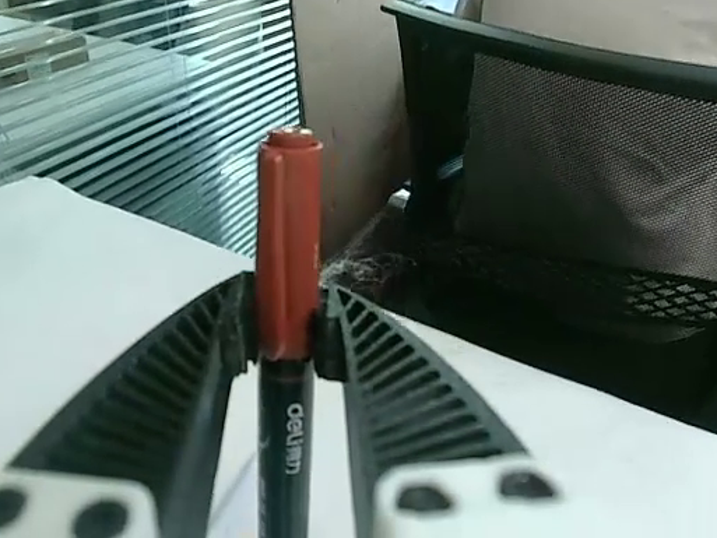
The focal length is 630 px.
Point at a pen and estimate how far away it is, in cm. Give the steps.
Location: (288, 164)
Endpoints: (259, 332), (309, 333)
Apparent size = √((309 - 259)² + (333 - 332)²) = 50 px
Actual size ≈ 1.0 cm
Depth = focal length × actual size / apparent size = 630 × 1.0 / 50 = 12.6 cm
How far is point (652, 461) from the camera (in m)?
0.449
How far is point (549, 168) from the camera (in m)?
0.754
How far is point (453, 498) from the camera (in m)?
0.076
